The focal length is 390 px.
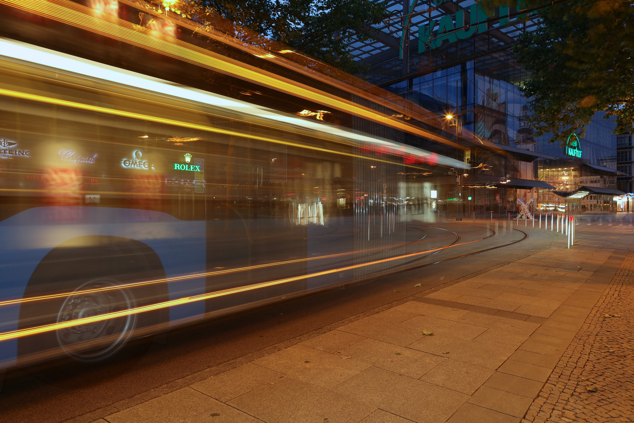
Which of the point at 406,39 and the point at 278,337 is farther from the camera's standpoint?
the point at 406,39

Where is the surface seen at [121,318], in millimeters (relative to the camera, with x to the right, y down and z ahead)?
(-1863, 1016, 3758)

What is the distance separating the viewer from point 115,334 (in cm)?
373

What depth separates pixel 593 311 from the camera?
5.90 meters

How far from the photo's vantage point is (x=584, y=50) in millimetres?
9125

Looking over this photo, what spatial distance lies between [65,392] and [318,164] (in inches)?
143

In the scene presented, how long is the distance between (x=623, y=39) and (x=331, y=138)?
704 cm

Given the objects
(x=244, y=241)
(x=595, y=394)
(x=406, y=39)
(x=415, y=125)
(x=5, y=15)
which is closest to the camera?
(x=5, y=15)

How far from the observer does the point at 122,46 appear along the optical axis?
3424mm

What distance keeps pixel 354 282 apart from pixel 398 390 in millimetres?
2825

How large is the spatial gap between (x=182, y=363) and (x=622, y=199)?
84693mm

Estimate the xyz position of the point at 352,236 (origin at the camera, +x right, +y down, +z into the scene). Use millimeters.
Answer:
(544, 386, 6121)

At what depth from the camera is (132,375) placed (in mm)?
3730

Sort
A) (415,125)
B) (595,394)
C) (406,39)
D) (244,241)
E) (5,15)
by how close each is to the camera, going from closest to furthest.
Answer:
(5,15), (595,394), (244,241), (415,125), (406,39)

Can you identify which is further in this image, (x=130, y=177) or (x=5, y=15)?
(x=130, y=177)

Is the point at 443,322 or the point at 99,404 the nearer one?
the point at 99,404

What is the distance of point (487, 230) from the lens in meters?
21.3

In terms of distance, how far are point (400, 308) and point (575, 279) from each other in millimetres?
4770

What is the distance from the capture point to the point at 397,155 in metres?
6.88

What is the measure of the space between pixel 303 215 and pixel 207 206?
136 centimetres

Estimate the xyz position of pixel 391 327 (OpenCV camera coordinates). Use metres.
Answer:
(0.97, 1.49, 5.09)

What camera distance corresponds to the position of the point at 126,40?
343 cm

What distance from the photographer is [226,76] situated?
163 inches
